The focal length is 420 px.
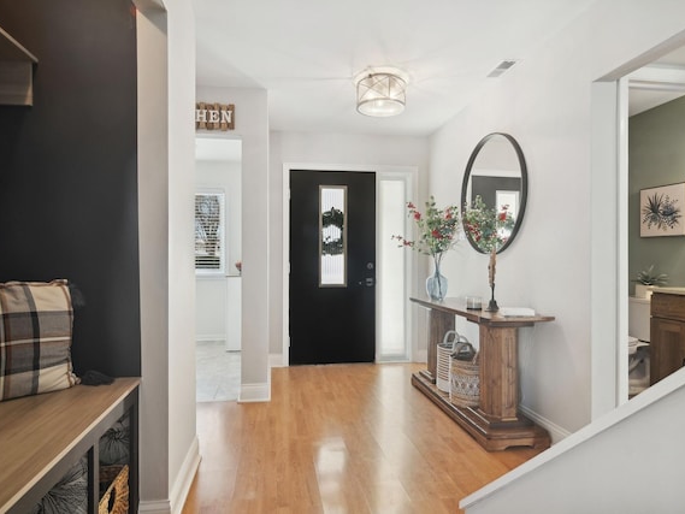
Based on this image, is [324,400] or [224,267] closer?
[324,400]

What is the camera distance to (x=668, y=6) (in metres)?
1.89

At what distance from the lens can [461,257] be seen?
3992 mm

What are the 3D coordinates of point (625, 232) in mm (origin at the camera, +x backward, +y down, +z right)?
(-2332, -131, 1543)

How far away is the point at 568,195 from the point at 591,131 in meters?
0.37

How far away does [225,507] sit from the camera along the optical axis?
1894 mm

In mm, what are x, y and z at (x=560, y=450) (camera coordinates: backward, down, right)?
(-680, 310, 348)

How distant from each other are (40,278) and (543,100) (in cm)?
295

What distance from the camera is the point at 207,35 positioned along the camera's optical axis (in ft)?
8.53

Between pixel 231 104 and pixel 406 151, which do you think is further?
pixel 406 151

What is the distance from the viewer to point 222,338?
573 cm

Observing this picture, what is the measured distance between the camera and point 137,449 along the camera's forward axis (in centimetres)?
165

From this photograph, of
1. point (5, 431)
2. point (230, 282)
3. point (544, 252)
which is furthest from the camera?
point (230, 282)

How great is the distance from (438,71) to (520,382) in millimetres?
2349

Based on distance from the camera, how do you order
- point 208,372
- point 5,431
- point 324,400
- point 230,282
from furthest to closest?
point 230,282
point 208,372
point 324,400
point 5,431

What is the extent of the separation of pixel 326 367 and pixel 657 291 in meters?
2.94

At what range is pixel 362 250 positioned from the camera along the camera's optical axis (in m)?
4.66

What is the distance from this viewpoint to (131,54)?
171 cm

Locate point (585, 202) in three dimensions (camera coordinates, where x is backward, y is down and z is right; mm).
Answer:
(-2382, -303, 1358)

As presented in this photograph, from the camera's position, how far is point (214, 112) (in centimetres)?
336

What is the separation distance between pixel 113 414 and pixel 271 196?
127 inches

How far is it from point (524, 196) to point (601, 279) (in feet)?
2.80

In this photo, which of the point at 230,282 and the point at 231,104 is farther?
the point at 230,282
